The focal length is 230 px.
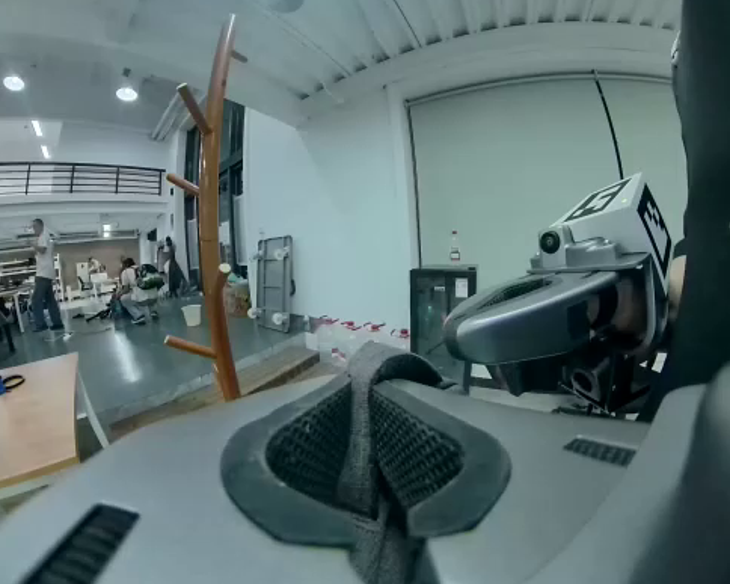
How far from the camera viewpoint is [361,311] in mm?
2172

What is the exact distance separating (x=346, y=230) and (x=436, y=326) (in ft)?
4.101

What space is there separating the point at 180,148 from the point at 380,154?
4532 mm

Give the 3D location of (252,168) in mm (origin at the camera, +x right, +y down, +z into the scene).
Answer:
(-1464, -1590, 2497)

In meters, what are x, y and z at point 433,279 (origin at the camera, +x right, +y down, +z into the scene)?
(0.397, -0.066, 1.288)

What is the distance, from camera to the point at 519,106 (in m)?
1.352

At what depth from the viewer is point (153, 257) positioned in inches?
148.92

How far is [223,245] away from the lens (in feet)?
11.061

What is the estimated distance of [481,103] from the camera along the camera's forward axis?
1.481 metres

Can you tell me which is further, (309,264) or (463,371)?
(309,264)

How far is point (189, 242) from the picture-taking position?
3815mm

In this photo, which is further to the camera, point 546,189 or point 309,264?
point 309,264

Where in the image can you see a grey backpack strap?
(361, 454)

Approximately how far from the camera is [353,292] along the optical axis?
7.119 ft

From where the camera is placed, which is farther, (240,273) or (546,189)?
(240,273)

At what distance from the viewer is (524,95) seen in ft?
4.277

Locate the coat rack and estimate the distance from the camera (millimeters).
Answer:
(210, 260), 326 millimeters

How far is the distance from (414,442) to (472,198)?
2052 millimetres

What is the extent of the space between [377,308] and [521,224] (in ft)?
4.686
